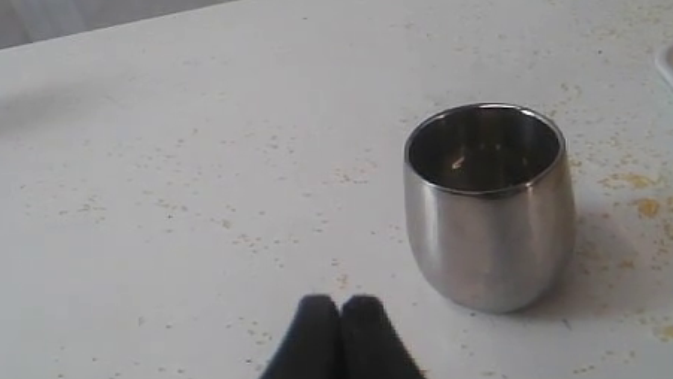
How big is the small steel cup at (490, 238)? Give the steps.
Actual size ~ 9.1 cm
Edges: (490, 105), (490, 312)
Size in the image = 312 - 105 = 207 px
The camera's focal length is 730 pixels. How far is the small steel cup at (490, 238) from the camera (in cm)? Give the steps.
Depth = focal length * actual size / size in the image = 730 * 9.1 / 207 = 32.1 cm
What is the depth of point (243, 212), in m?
0.418
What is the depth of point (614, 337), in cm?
30.1
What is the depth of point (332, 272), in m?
0.363
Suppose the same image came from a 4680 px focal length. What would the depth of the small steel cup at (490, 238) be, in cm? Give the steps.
Depth = focal length * actual size / size in the image = 4680 * 9.1 / 207 = 205.7 cm
